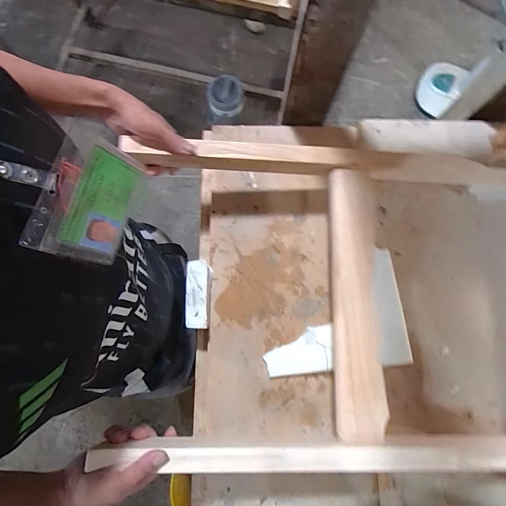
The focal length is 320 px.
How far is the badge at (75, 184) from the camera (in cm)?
27.2
